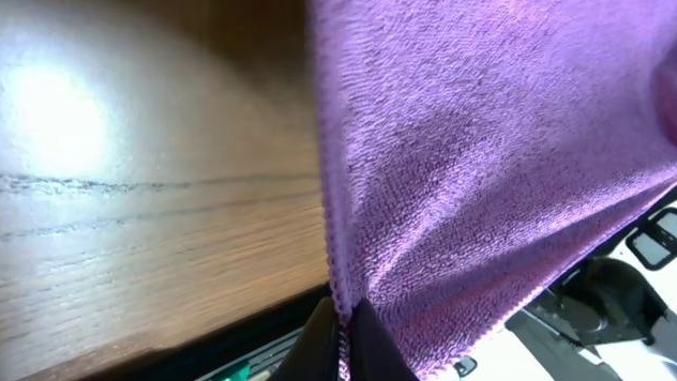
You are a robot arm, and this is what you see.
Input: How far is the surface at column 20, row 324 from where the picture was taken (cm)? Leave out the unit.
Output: 11.6
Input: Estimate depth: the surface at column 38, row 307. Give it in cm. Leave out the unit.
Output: 11.5
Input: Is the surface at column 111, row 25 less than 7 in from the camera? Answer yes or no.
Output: Yes
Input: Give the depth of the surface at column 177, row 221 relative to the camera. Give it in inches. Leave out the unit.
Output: 4.9
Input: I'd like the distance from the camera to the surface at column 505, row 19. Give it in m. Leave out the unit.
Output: 0.129
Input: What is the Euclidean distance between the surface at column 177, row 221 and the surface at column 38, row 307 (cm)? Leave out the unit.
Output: 5.1
